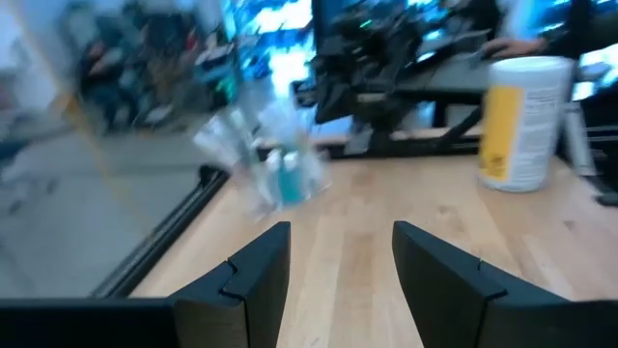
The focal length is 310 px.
How wide must the gripper open to fit around the yellow label at (503, 98) (inches)? No need to be exact. Number only. 2
Please, the length of the yellow label at (503, 98) (inches)? No need to be exact. Number only. 6
What distance separates the yellow label at (503, 98) from the camera (inches)? No need to be exact. Number only. 20
